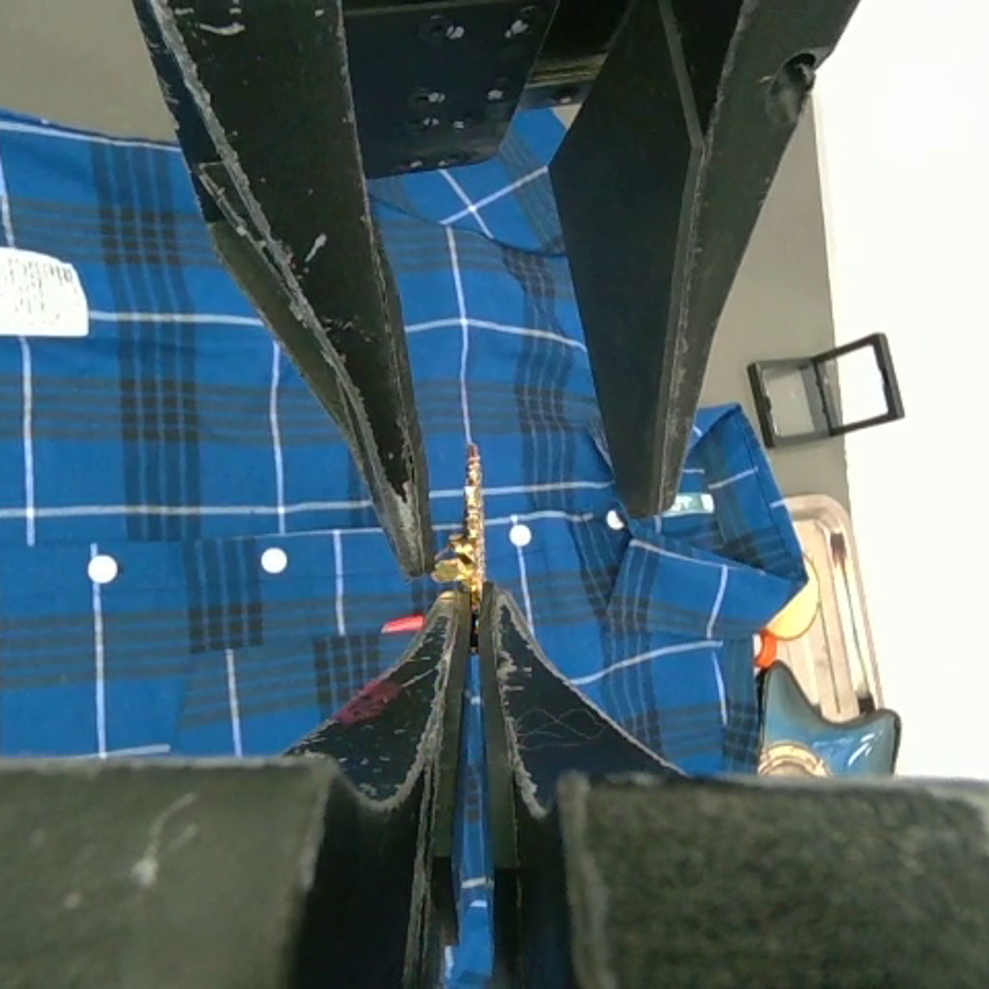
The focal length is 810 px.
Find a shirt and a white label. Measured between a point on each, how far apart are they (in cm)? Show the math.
Shirt: at (114, 544), depth ≈ 40.0 cm
White label: at (23, 293), depth ≈ 38.3 cm
Offset in the image plane ≈ 12.7 cm
Depth offset = 40.0 - 38.3 = 1.7 cm
Distance = √(offset in the image plane² + depth offset²) = √(12.7² + 1.7²) = 12.8 cm
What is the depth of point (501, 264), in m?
0.528
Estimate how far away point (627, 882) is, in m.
0.031
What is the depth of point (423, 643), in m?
0.116
